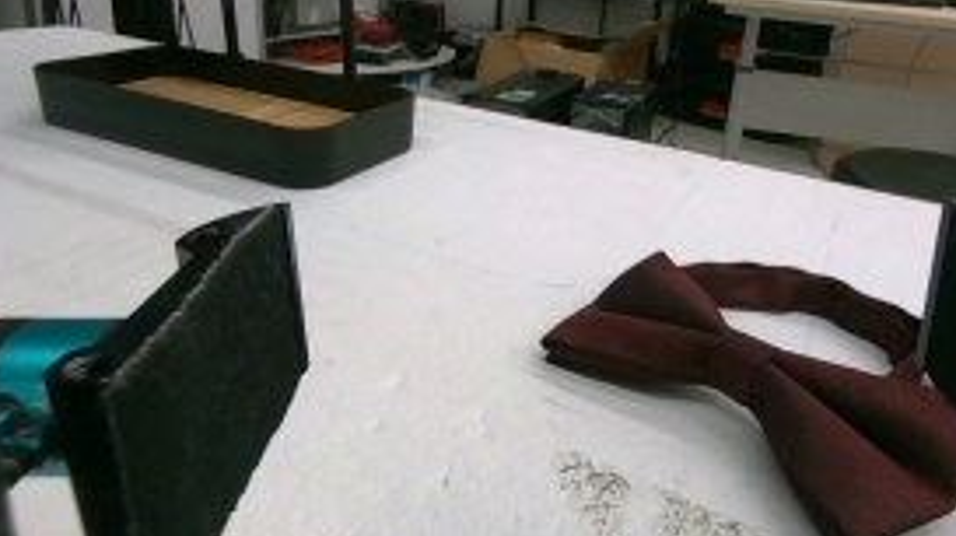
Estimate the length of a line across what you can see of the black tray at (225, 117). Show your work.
Actual span ~ 20.5 cm
Edge pixels: (37, 88), (408, 143)
Span in the image = sqrt((408 - 37)**2 + (143 - 88)**2) = 375 px
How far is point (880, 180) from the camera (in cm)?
115.1
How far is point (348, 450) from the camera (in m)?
0.193
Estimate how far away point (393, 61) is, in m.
2.920
